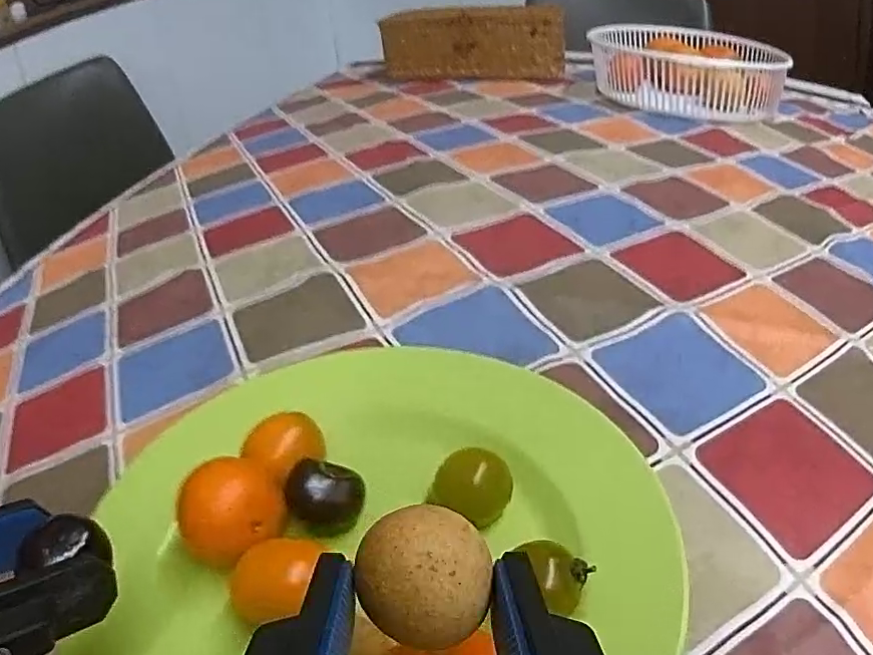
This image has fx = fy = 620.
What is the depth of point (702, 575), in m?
0.197
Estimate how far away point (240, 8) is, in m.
1.281
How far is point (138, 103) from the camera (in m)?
0.972
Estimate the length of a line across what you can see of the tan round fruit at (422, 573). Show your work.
Real size ≈ 2.9 cm
Endpoints: (414, 649), (431, 505)
Size in pixels = √((431 − 414)² + (649 − 505)²) = 145 px
